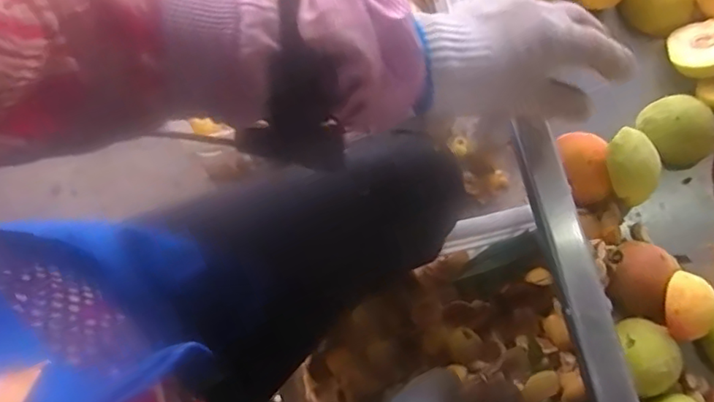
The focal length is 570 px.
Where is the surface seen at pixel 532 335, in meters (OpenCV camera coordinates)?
(0.182, 0.139, 0.587)

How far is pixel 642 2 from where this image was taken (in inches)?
19.62

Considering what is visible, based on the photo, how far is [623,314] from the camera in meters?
0.409

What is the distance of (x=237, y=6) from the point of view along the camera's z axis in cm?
30.3

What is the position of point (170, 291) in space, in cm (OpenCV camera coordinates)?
(-12.0, 5.8, 37.4)

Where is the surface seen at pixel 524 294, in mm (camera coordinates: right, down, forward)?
(176, 98, 593)

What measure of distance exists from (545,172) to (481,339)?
8.67 inches

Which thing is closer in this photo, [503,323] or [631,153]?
[631,153]

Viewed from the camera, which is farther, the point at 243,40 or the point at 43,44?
the point at 243,40

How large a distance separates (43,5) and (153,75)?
2.23 inches

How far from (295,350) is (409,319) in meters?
0.186

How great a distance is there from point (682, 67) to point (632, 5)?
7.8 cm

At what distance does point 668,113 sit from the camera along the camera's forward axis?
0.448 meters

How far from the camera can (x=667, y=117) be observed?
0.446 m

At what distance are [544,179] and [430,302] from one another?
0.211 meters

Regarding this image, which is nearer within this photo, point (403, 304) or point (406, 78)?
point (406, 78)

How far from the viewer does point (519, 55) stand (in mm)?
333

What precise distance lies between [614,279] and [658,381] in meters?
0.074

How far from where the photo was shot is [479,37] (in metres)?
0.336

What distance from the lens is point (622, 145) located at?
16.23 inches

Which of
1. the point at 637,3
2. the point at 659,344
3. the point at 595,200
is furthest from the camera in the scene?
the point at 637,3

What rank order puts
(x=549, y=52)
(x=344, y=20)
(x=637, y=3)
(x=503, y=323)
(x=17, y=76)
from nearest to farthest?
(x=17, y=76), (x=344, y=20), (x=549, y=52), (x=637, y=3), (x=503, y=323)

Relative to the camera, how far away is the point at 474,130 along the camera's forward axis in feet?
2.945
